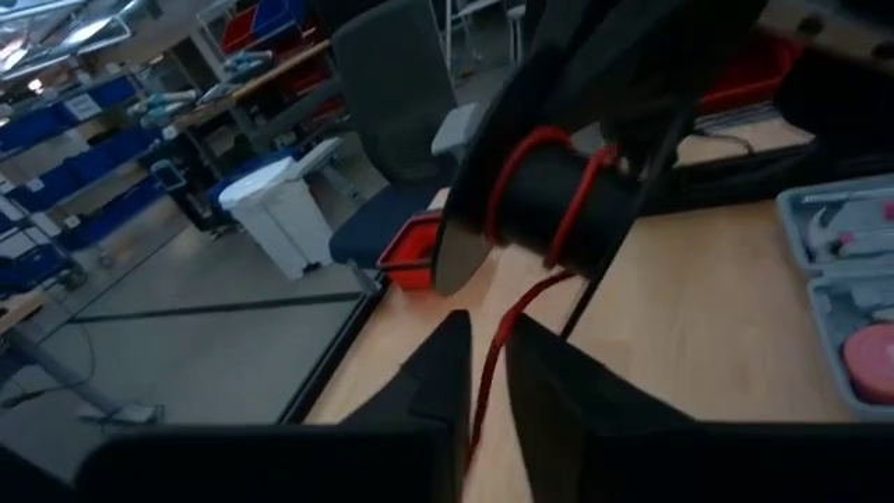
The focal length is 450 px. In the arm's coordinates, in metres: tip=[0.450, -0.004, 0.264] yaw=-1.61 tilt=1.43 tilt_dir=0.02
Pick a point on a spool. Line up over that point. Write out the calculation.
Spool: at (560, 196)
Spot straight below the gripper: below the picture
Error right in the picture ≈ 0.025 m
Error up in the picture ≈ 0.006 m
Picture right, in the arm's axes = (cos(yaw), sin(yaw)) = (cos(-1.61), sin(-1.61)) = (-0.039, -0.999)
Picture up, in the arm's axes = (-sin(yaw), cos(yaw)) = (0.999, -0.039)
Move = error right × picture right + error up × picture up = 0.025 × (-0.039, -0.999) + 0.006 × (0.999, -0.039) = (0.005, -0.025) m
Goal = tip + move = (0.450, -0.004) + (0.005, -0.025) = (0.455, -0.029) m
Distance to move = √(0.005² + (-0.025)²) = 0.025 m
Lined up before the move (within 0.02 m)? 0.025 ≥ 0.02, so no
